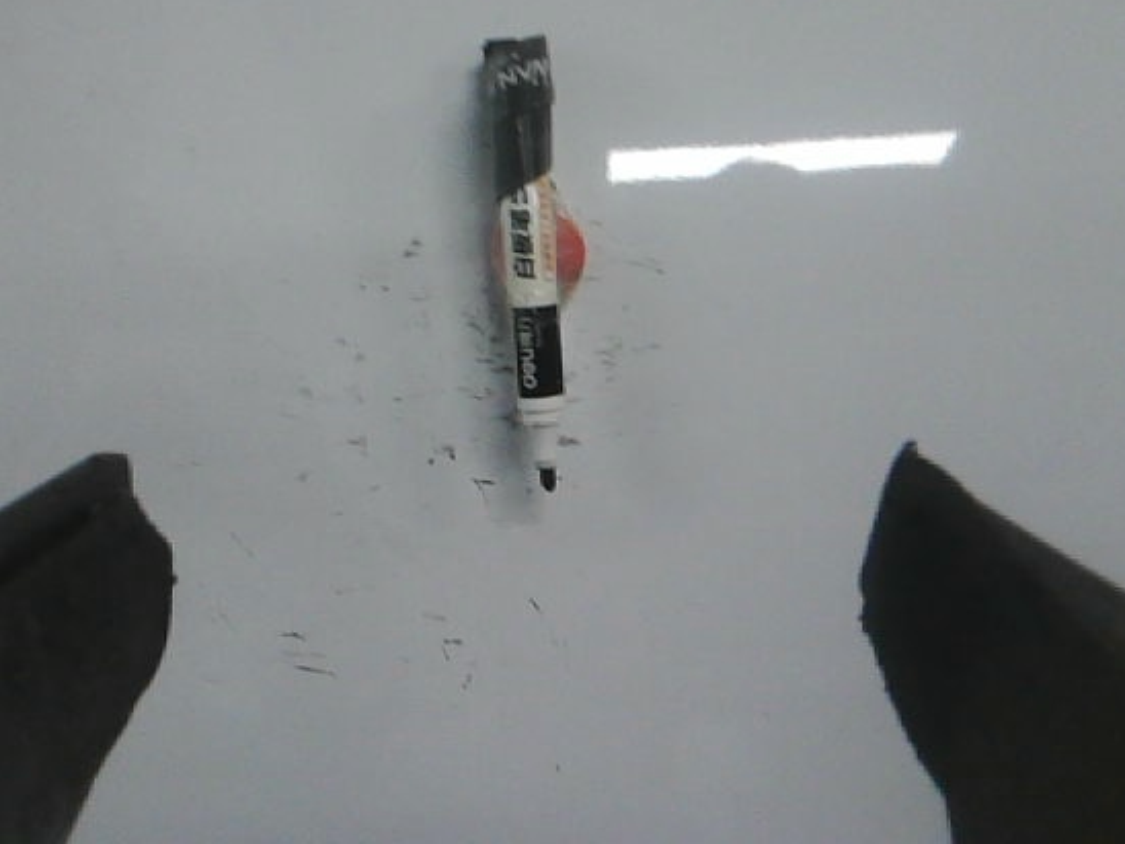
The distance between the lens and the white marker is 0.292 m.
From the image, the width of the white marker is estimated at 0.016 m.
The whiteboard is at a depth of 0.325 m.
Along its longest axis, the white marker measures 0.135 m.
